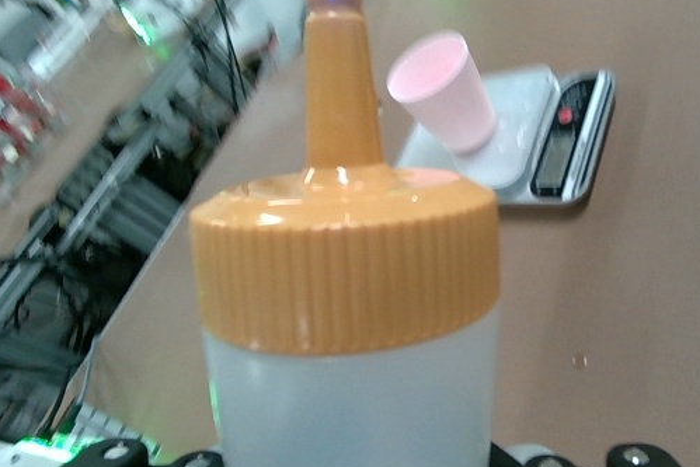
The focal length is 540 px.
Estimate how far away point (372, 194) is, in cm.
8.3
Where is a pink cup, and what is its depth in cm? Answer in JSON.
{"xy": [435, 82], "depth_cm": 46.0}
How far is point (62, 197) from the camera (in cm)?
128.8
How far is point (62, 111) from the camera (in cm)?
167.6
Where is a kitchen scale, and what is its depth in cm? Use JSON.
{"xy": [539, 159], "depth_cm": 47.7}
